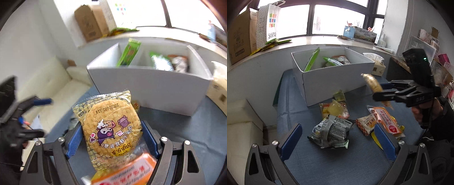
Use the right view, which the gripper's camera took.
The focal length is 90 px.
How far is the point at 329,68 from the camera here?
8.47 inches

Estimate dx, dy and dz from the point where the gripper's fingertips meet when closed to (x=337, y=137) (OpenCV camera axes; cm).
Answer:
(-0.2, 4.0, 2.5)

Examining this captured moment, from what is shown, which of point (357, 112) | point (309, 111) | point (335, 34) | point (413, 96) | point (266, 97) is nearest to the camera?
point (413, 96)

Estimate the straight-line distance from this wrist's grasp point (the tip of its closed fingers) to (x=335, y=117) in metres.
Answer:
0.06

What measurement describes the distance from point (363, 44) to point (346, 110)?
2.210ft

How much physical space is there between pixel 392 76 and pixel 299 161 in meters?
1.09

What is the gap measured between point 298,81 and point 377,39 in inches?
40.56

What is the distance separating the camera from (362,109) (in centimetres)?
28.8

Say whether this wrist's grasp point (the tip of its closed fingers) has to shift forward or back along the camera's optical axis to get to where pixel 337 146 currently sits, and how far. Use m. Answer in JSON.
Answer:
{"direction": "forward", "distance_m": 0.019}

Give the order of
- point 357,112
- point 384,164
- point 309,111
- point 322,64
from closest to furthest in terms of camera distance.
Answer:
point 384,164 → point 309,111 → point 357,112 → point 322,64

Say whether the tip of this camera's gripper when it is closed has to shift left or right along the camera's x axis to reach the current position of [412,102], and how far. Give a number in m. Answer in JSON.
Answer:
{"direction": "right", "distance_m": 0.123}

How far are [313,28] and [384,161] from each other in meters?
1.15

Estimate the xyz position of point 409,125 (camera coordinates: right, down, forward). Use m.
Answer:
(0.290, 0.110, 0.259)

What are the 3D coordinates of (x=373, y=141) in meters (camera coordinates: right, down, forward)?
(0.095, 0.119, 0.209)

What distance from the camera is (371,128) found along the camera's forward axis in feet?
0.71

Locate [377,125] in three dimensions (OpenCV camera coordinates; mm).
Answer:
(49, 35, 101)

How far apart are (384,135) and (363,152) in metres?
0.14

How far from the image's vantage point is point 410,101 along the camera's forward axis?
108 millimetres

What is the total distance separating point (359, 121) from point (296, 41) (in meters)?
0.61

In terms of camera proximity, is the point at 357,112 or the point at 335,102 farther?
the point at 357,112

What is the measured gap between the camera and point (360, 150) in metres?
0.19

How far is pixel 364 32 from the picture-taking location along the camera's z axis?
2.215 feet

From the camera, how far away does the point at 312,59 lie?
27.2cm

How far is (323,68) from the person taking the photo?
203 millimetres

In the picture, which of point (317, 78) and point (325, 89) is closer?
point (317, 78)

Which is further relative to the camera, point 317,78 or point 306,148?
point 317,78

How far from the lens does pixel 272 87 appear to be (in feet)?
1.41
